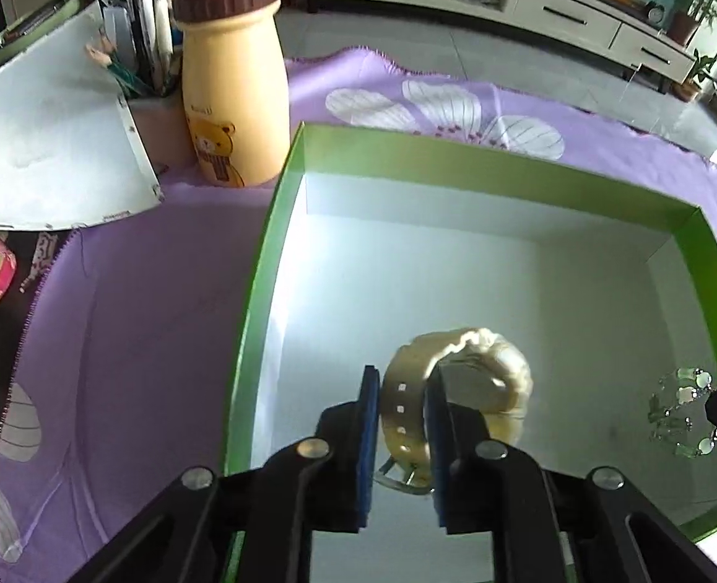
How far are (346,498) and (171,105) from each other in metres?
0.244

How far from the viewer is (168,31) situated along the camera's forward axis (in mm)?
207

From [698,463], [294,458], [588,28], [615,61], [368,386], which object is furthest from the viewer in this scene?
[615,61]

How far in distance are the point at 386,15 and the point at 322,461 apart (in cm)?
182.5

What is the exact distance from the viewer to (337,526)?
0.226 ft

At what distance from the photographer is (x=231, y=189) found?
9.76 inches

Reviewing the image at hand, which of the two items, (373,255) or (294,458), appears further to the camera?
(373,255)

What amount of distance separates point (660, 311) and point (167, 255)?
0.353 m

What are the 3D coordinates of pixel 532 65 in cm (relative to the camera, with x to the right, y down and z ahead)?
(72.8, -97.6, 130.6)

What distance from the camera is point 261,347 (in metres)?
0.149

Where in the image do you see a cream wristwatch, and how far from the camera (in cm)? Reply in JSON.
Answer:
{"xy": [481, 364], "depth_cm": 12.8}

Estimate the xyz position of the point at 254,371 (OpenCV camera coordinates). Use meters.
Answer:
(-0.040, 0.030, 0.138)

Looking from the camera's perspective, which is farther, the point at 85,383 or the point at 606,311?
the point at 606,311

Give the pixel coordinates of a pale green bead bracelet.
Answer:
(682,414)

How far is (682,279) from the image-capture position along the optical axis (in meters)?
0.205

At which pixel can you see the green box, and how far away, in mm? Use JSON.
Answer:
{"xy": [462, 153], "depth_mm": 186}

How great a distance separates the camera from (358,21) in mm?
1338

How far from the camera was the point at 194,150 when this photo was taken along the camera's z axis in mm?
244

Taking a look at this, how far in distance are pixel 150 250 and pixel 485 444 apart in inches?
8.84

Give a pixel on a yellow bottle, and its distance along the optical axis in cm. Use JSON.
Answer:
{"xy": [233, 92], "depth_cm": 18.8}

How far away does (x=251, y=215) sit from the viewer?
0.238 m
